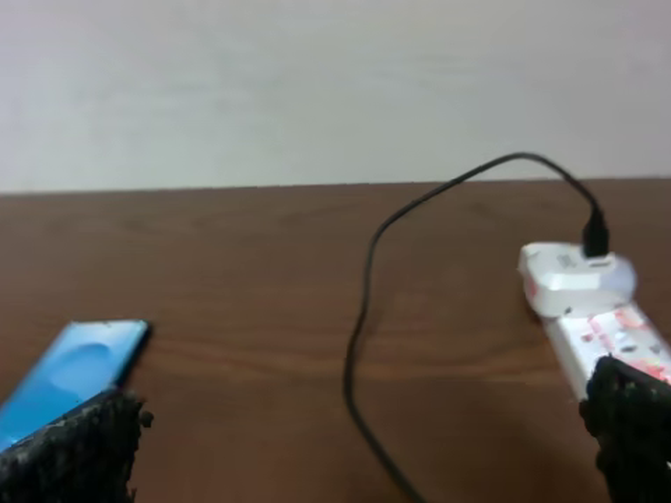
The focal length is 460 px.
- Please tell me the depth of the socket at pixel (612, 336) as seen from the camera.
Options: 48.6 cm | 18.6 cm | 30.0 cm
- 30.0 cm
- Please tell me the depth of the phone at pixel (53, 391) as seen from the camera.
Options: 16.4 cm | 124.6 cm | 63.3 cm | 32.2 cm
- 32.2 cm
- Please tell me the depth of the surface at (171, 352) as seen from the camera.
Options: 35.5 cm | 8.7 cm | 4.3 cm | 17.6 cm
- 35.5 cm
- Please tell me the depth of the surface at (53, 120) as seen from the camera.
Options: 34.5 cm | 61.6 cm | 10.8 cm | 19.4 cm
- 61.6 cm
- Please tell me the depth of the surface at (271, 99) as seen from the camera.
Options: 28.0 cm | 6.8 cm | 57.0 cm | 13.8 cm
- 57.0 cm
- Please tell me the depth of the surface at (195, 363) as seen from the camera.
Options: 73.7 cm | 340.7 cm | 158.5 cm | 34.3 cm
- 34.3 cm
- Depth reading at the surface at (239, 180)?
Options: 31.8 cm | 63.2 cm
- 63.2 cm
